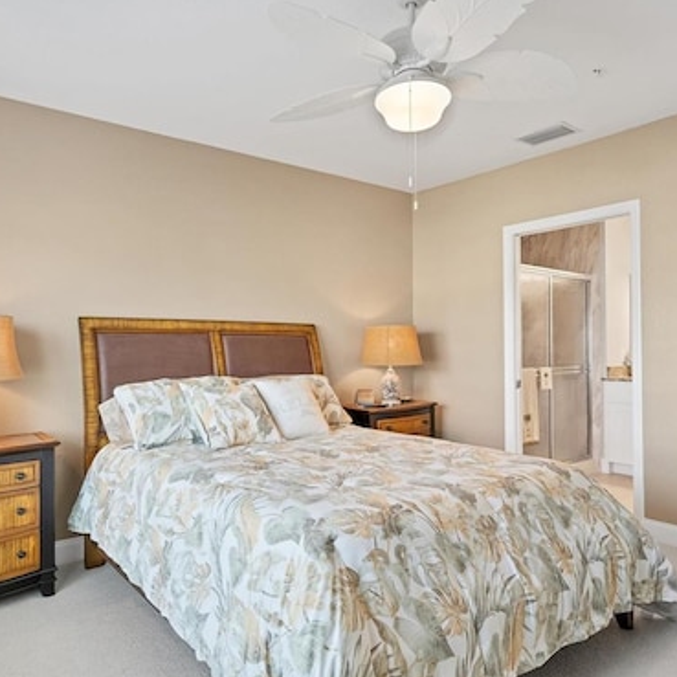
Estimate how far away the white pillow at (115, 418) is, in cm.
330.1
